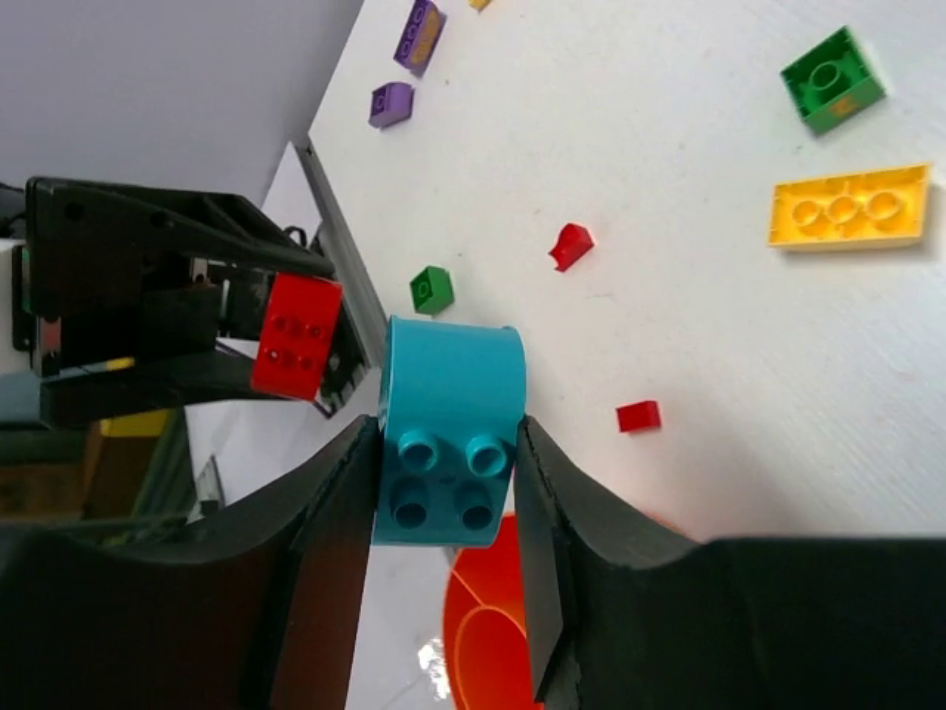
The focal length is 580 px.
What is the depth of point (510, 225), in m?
0.466
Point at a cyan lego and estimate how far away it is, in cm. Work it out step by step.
Pixel: (451, 407)
Endpoints: (439, 542), (459, 326)
Span in pixels = sqrt((459 - 439)^2 + (542 - 326)^2) = 217 px
Actual span ≈ 5.3 cm
Distance from the camera = focal length * actual span / span in pixels = 580 * 5.3 / 217 = 14.2 cm
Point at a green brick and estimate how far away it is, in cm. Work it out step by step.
Pixel: (832, 85)
Endpoints: (810, 51), (850, 115)
Span in pixels = sqrt((850 - 810)^2 + (115 - 51)^2) = 75 px
Actual span ≈ 3.7 cm
Distance from the camera = focal length * actual span / span in pixels = 580 * 3.7 / 75 = 28.6 cm
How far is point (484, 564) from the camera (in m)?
0.341
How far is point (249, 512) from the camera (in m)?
0.083
